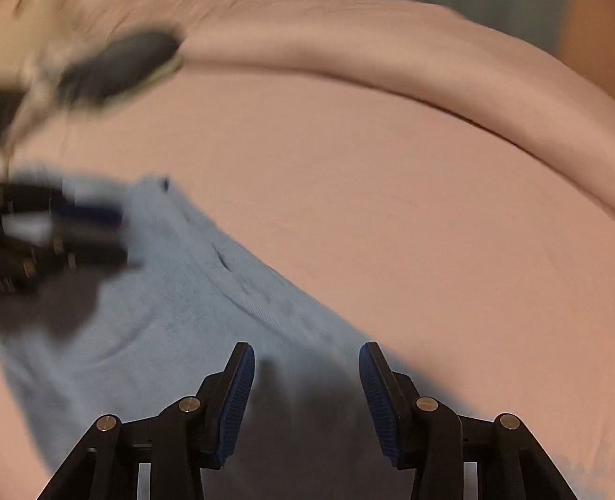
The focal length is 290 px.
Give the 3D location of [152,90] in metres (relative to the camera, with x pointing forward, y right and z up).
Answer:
(0.348, -0.232, 0.246)

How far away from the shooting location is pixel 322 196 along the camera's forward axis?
0.19 meters

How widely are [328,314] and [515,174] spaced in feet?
0.69

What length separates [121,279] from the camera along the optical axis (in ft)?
0.51

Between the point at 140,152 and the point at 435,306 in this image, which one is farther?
the point at 140,152

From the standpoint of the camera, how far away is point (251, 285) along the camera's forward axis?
14.9 centimetres

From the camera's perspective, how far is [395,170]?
0.21 meters

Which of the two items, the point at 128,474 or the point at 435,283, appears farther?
the point at 435,283

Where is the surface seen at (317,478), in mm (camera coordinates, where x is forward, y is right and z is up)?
(96, 5, -97)

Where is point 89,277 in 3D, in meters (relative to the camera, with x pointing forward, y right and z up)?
(0.154, -0.146, -0.015)

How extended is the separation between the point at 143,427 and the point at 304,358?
80mm

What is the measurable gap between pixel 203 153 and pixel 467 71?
0.27m

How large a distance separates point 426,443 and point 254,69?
0.42 meters

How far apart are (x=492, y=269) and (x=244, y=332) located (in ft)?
0.49

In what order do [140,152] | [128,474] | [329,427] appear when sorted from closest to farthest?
1. [128,474]
2. [329,427]
3. [140,152]

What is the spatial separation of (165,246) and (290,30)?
0.31 m

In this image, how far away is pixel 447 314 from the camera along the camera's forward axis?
0.14 meters

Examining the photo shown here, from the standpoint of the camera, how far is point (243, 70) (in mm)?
347

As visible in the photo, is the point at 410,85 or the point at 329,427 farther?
the point at 410,85

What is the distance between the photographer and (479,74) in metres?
0.22

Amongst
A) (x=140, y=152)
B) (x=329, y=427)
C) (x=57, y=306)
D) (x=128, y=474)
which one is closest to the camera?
(x=128, y=474)

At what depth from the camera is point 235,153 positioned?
22.6 centimetres

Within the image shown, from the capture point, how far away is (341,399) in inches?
4.58
